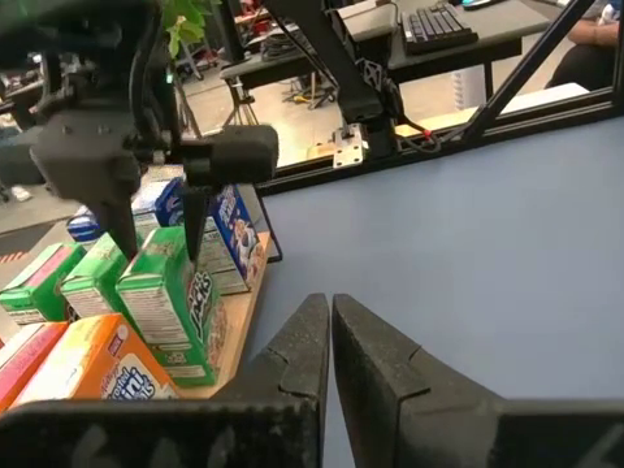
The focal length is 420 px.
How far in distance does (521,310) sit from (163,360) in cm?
32.2

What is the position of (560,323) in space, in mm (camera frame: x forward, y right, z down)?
(372, 215, 77)

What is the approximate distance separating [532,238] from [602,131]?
267mm

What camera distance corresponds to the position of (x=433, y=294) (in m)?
0.440

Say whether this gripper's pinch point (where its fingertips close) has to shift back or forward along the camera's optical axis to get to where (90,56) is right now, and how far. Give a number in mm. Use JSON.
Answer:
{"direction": "forward", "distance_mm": 117}

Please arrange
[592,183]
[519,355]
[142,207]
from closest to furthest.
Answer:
[519,355], [142,207], [592,183]

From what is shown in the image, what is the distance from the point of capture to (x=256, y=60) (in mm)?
1082

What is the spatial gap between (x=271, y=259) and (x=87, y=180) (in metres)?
0.358

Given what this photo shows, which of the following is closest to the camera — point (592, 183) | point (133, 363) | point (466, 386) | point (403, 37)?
point (466, 386)

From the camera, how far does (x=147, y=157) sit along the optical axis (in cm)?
23.3

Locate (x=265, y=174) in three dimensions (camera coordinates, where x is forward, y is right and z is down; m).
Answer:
(0.269, -0.030, -0.038)

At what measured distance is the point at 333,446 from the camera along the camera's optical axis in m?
0.331

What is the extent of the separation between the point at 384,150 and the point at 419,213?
6.68 inches

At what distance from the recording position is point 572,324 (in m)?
0.368

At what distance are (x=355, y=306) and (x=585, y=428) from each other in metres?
0.061

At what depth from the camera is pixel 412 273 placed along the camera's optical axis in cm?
47.4

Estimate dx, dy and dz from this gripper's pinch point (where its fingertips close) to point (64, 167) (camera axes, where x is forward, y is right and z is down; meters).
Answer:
(0.105, -0.135, -0.055)

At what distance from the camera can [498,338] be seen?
14.75 inches

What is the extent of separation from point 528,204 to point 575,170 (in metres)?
0.093

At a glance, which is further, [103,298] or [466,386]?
[103,298]

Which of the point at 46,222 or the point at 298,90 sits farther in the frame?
the point at 298,90

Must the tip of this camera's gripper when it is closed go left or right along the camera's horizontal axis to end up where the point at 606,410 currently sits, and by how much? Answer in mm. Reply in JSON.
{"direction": "right", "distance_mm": 20}

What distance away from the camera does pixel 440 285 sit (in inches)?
17.64

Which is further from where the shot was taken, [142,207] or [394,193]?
[394,193]

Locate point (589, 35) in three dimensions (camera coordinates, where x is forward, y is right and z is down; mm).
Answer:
(1155, 737, -528)

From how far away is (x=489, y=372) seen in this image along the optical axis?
35.1 cm

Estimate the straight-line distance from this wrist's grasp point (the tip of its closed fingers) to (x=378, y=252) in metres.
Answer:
0.419
